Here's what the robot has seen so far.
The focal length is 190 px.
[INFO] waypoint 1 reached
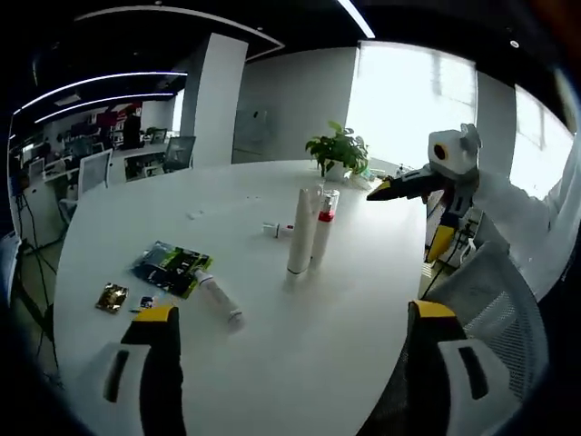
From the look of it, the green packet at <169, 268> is 11.7 inches from the camera.
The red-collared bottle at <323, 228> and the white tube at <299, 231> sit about 2.2 inches from each other.
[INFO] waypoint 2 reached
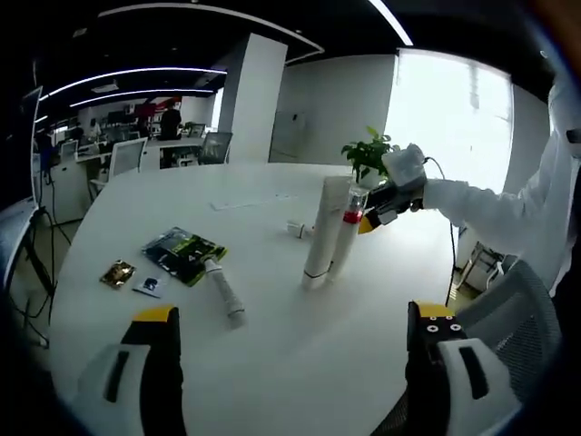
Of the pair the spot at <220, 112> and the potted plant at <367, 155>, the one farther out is the spot at <220, 112>.
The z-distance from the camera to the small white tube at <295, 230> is 17.8 inches.
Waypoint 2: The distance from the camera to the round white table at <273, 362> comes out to 7.0 inches.
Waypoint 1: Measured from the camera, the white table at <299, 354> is 8.1 inches away.
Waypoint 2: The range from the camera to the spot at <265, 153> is 119.6 inches.
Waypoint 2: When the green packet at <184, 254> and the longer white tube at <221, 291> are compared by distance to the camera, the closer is the longer white tube.
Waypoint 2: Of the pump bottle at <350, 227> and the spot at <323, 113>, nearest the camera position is the pump bottle at <350, 227>.
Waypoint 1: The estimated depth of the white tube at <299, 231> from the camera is 11.2 inches.
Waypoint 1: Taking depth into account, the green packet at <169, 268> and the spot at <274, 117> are 132.8 inches apart.
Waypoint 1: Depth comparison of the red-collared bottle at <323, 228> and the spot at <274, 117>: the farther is the spot at <274, 117>.
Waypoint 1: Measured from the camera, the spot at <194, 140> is 70.0 inches away.
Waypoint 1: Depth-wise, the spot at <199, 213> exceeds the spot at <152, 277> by 10.1 inches.
